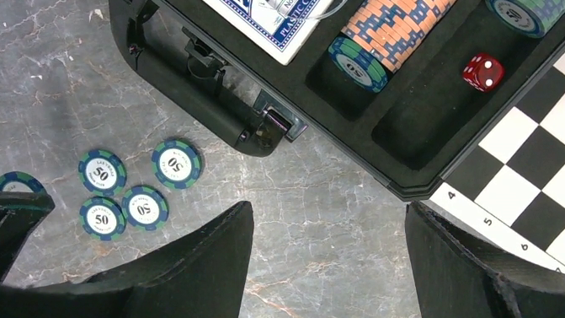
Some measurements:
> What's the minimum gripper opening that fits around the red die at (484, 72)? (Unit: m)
0.022m
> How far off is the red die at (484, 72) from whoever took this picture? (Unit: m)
0.218m
